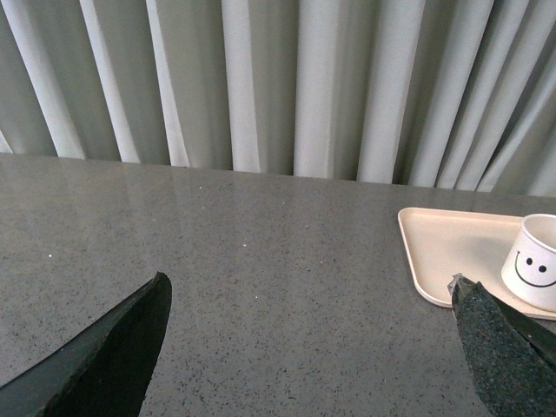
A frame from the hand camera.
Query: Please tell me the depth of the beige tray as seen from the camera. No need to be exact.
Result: 52 cm
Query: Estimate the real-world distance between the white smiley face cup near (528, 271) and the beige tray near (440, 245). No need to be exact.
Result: 13 cm
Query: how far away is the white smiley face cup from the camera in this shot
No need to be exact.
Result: 40 cm
